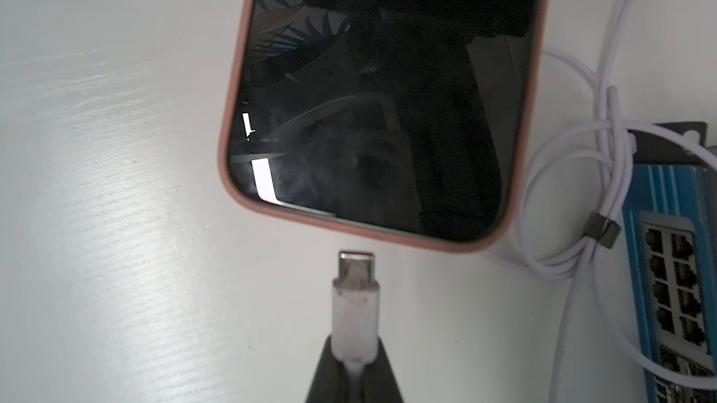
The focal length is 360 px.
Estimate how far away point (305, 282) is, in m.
0.181
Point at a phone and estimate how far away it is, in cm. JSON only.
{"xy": [429, 25], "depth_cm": 8.2}
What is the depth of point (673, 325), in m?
0.196
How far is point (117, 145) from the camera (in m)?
0.170
